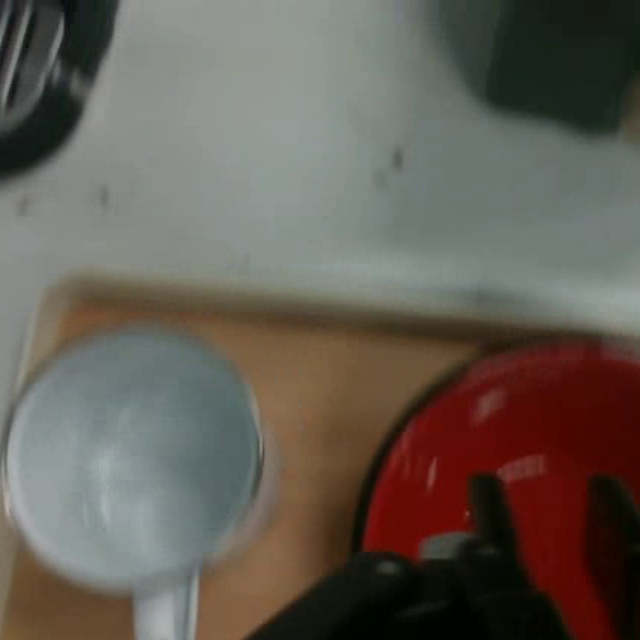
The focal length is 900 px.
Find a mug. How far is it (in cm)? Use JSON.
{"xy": [132, 451], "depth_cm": 34.2}
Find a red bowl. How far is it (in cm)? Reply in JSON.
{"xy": [589, 427], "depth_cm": 35.9}
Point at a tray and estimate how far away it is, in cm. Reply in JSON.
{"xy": [334, 382], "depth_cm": 39.2}
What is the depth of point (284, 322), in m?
0.40
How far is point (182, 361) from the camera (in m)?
0.32
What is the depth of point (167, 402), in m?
0.34
